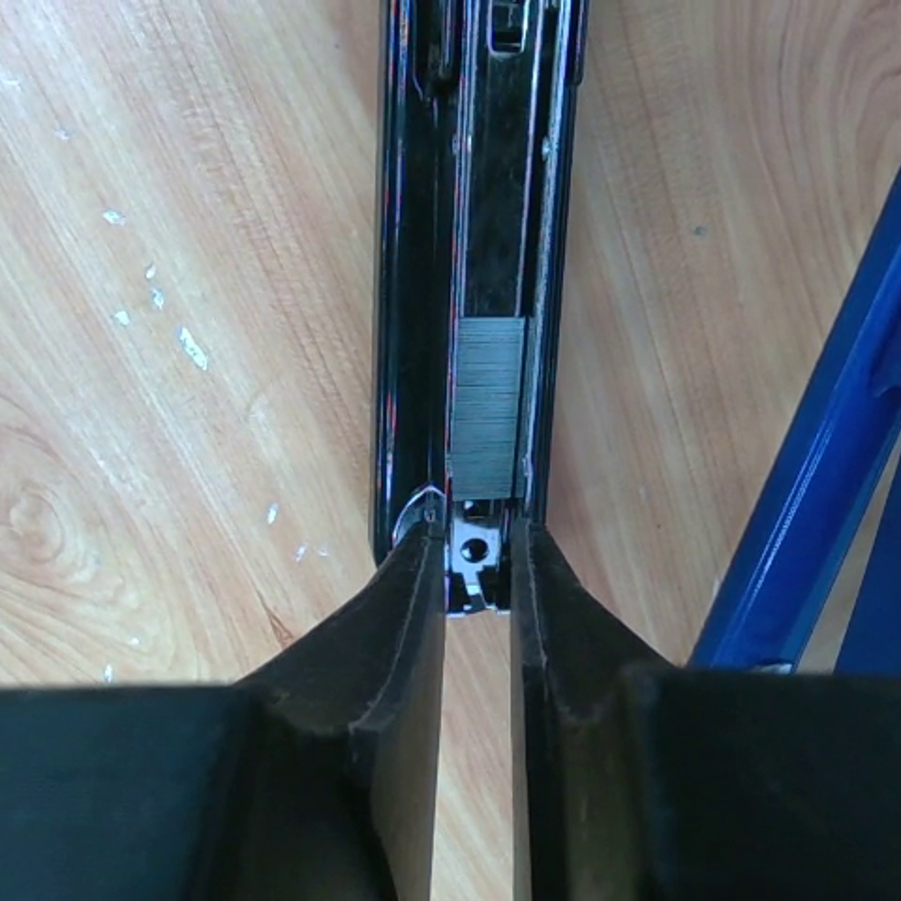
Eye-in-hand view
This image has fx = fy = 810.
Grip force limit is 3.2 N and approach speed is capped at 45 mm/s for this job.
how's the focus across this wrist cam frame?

The middle of the frame is reasonably sharp, but the dark jaws nearest the camera are blurry.

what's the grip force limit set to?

3.2 N

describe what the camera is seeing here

An open black stapler loaded with staples lies on a wood-grain surface, with dark gripper jaws at the bottom and part of a glossy blue object on the right.

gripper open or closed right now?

Slightly open, with a narrow gap

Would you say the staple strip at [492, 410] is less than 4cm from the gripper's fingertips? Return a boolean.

True

